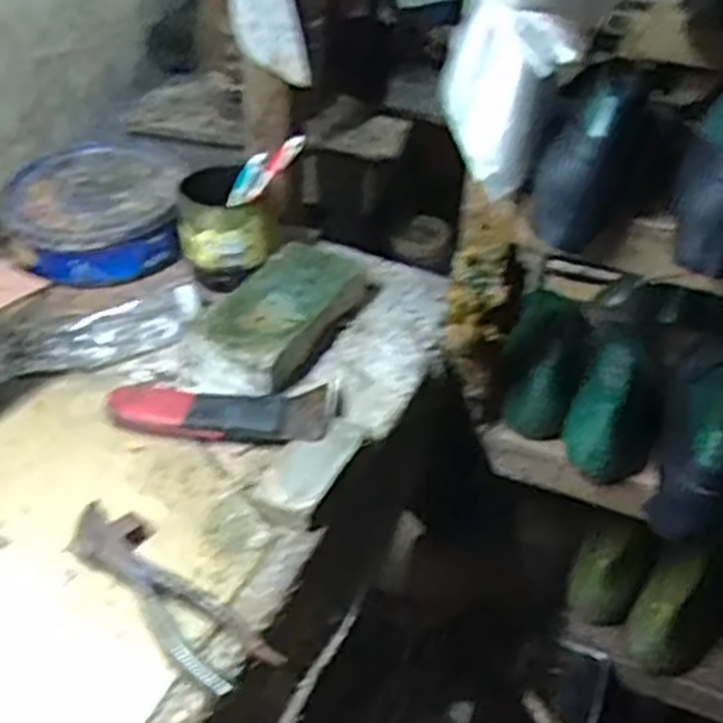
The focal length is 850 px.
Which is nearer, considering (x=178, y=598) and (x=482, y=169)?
(x=178, y=598)

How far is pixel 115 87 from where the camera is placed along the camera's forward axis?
1220 mm

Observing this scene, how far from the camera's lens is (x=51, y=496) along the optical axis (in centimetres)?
63.2

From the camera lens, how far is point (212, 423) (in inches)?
26.45

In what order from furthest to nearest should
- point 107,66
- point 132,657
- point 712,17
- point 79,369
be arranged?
point 107,66 > point 712,17 > point 79,369 > point 132,657

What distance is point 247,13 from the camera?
845mm

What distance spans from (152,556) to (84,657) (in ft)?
0.250

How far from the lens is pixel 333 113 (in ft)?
3.889

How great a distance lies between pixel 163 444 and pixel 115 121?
0.710 meters

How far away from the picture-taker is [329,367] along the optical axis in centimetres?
77.1

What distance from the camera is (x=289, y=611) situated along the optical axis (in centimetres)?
56.7

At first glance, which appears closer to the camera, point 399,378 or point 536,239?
point 536,239

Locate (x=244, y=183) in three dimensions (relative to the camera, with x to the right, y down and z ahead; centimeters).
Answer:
(-10.3, -15.8, 76.5)

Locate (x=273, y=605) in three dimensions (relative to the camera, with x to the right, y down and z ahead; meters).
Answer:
(-0.059, 0.162, 0.561)

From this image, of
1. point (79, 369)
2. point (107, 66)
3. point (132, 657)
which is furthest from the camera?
point (107, 66)

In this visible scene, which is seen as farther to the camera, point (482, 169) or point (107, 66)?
point (107, 66)

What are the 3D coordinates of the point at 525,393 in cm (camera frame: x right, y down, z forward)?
(15.7, 3.1, 80.5)

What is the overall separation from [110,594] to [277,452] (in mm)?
165

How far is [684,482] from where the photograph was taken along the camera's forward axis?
2.376ft

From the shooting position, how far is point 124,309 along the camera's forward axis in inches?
30.43

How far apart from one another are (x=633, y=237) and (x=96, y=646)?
1.596ft

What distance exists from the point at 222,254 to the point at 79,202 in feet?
0.567

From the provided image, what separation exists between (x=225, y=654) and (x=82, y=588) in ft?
0.367
